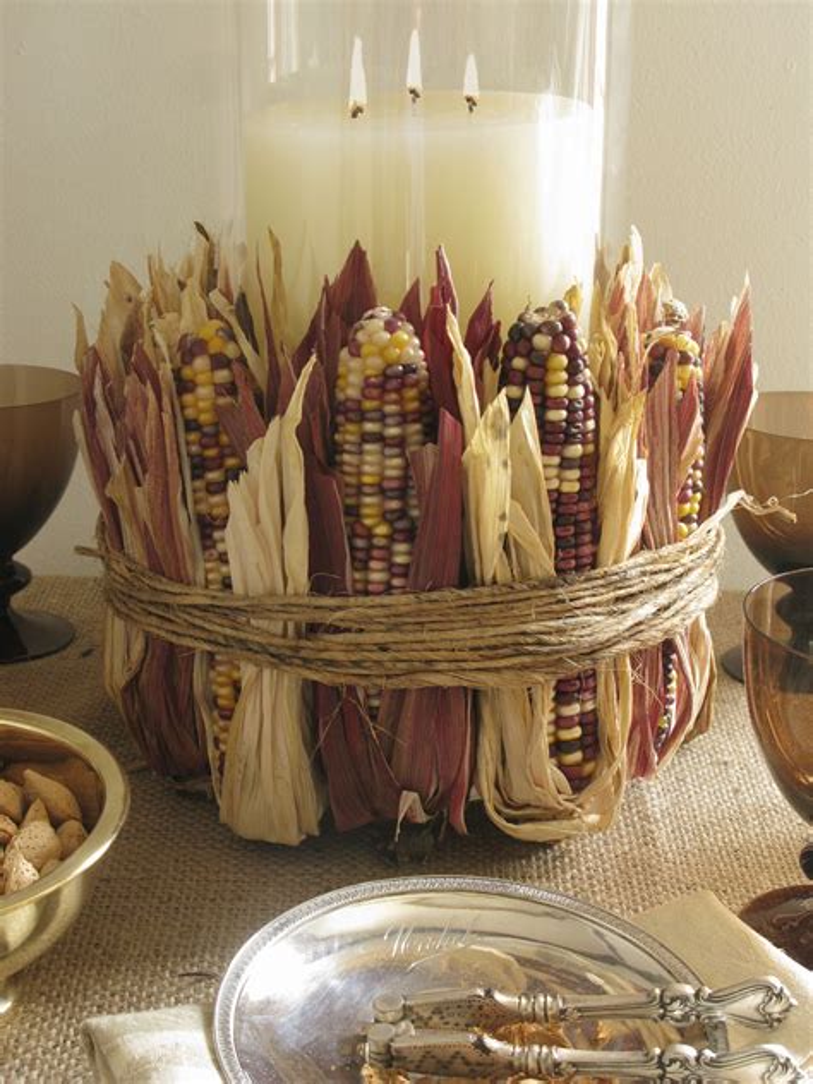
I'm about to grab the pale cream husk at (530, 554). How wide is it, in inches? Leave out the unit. 2.4
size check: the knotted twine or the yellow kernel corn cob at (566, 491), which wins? knotted twine
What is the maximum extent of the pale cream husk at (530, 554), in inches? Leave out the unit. 7.9
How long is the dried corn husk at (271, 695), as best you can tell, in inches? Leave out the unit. 7.4
